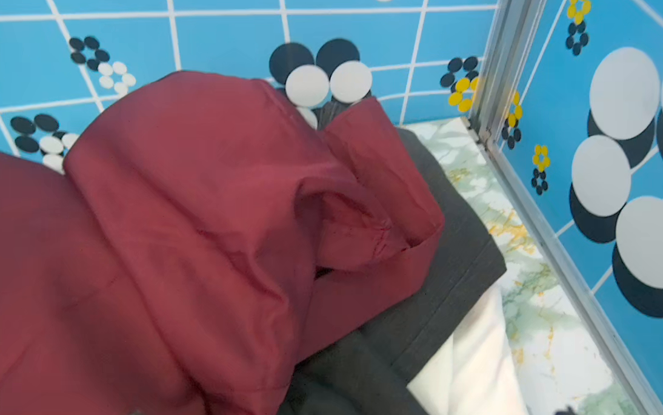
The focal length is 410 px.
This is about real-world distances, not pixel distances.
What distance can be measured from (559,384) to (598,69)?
0.281 metres

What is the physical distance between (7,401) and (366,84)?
0.462 m

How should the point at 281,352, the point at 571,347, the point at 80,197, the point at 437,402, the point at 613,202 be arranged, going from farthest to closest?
the point at 613,202
the point at 571,347
the point at 437,402
the point at 80,197
the point at 281,352

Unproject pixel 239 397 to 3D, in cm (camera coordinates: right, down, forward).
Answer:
(-4.1, 8.0, 18.3)

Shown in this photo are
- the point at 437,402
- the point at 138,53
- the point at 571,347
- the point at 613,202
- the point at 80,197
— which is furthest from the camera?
the point at 138,53

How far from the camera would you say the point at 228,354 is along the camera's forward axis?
0.185 m

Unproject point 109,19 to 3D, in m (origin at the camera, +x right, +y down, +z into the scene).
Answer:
(-0.229, -0.183, 0.425)

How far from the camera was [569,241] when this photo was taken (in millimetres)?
467

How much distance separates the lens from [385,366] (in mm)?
244

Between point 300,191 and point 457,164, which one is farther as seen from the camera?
point 457,164

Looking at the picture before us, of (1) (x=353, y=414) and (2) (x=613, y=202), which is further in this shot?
(2) (x=613, y=202)

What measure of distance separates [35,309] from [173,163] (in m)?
0.085

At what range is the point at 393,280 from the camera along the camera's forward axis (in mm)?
257

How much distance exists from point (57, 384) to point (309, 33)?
406 millimetres

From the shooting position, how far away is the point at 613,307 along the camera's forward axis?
414 mm

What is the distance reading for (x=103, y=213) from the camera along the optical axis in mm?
208

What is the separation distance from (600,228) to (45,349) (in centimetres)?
47.1

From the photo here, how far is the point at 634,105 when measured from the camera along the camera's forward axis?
359 mm

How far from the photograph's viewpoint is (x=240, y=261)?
19.3 cm

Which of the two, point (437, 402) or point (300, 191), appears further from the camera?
point (437, 402)

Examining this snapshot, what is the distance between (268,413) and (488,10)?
48.4cm

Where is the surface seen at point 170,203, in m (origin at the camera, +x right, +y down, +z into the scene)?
(-0.081, -0.002, 0.209)

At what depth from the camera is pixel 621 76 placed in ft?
1.205
